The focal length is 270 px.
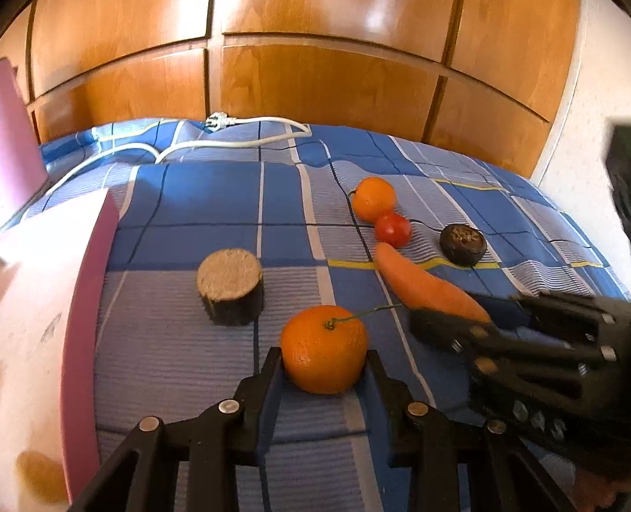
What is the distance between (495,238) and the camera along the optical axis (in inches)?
9.31

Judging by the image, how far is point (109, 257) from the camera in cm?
15.5

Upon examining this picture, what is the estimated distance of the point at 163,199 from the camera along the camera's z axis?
0.689 ft

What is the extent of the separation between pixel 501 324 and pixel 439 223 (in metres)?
0.135

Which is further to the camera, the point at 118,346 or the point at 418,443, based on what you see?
the point at 118,346

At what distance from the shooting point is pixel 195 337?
0.403ft

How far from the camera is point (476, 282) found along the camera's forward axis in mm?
182

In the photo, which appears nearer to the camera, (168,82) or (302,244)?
(302,244)

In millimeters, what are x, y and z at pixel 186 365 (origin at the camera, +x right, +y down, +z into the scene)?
(-62, 51, 110)

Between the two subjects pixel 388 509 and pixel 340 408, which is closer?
pixel 388 509

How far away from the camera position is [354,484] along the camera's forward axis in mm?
77

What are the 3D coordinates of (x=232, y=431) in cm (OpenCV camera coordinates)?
(-2.5, 5.0, 6.3)

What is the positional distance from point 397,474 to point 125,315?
0.161m

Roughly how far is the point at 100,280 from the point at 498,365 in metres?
0.209

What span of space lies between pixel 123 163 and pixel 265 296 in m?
0.235

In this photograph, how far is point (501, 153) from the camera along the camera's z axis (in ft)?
1.603

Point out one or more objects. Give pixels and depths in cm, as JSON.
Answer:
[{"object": "cut dark cylinder", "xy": [231, 285], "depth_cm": 12.3}, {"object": "stemmed orange", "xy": [323, 349], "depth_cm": 9.7}]

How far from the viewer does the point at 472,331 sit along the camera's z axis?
0.099 m
